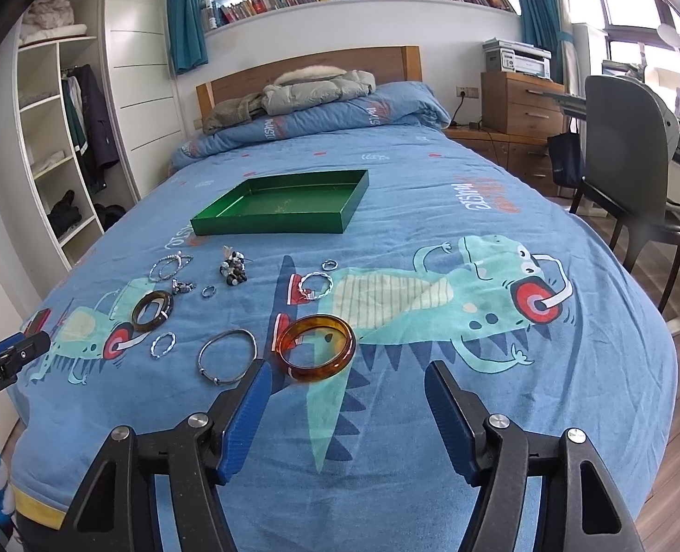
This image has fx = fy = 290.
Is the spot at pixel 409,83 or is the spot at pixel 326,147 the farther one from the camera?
The spot at pixel 409,83 is further.
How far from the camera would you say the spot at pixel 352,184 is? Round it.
Maybe 23 inches.
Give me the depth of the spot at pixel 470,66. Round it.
Its depth is about 58 inches.
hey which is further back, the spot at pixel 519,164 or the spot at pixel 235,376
The spot at pixel 519,164 is the farther one.
